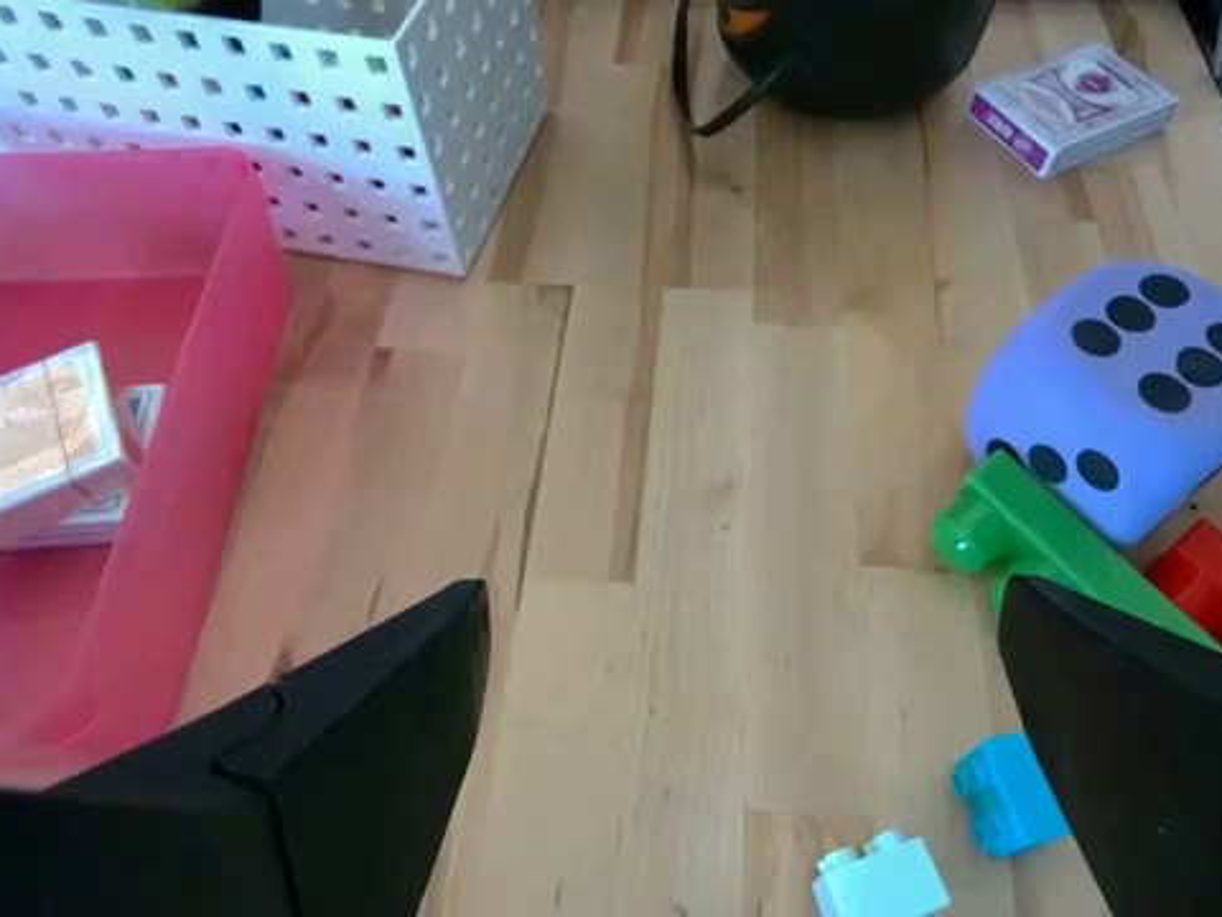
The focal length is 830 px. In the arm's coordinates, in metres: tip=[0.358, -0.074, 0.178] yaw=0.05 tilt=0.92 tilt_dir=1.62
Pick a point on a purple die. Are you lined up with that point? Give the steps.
Purple die: at (1136, 380)
Where the gripper would land, going straight down: (707, 837)
Error right in the image ≈ 0.143 m
Error up in the image ≈ 0.127 m
Image right, in the arm's axes = (cos(yaw), sin(yaw)) = (cos(0.05), sin(0.05)) = (0.999, 0.050)
Image up, in the arm's axes = (-sin(yaw), cos(yaw)) = (-0.050, 0.999)
Move = error right · image right + error up · image up = 0.143 · (0.999, 0.050) + 0.127 · (-0.050, 0.999) = (0.137, 0.134) m
Goal = tip + move = (0.358, -0.074) + (0.137, 0.134) = (0.495, 0.060) m
Length of the move = √(0.137² + 0.134²) = 0.192 m
Lined up (within 0.02 m)? 0.192 ≥ 0.02, so no
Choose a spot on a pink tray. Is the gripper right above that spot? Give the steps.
Pink tray: at (39, 253)
Where the gripper would land, going straight down: (707, 837)
Error right in the image ≈ -0.319 m
Error up in the image ≈ 0.255 m
Image right, in the arm's axes = (cos(yaw), sin(yaw)) = (cos(0.05), sin(0.05)) = (0.999, 0.050)
Image up, in the arm's axes = (-sin(yaw), cos(yaw)) = (-0.050, 0.999)
Move = error right · image right + error up · image up = -0.319 · (0.999, 0.050) + 0.255 · (-0.050, 0.999) = (-0.331, 0.239) m
Goal = tip + move = (0.358, -0.074) + (-0.331, 0.239) = (0.027, 0.165) m
Length of the move = √((-0.331)² + 0.239²) = 0.408 m
Lined up (within 0.02 m)? 0.408 ≥ 0.02, so no
